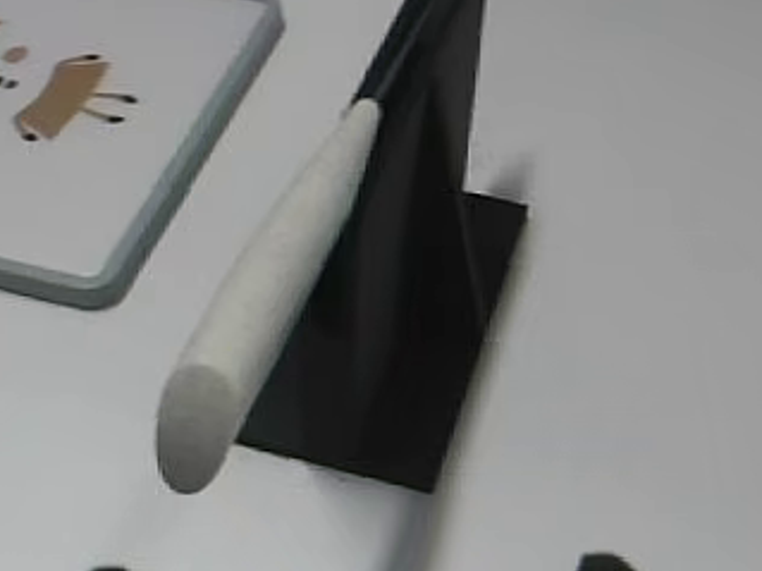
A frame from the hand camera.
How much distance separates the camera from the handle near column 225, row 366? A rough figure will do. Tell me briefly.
Along the camera's viewing axis, the handle near column 225, row 366 is 26 cm out.
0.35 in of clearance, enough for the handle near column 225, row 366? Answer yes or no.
no
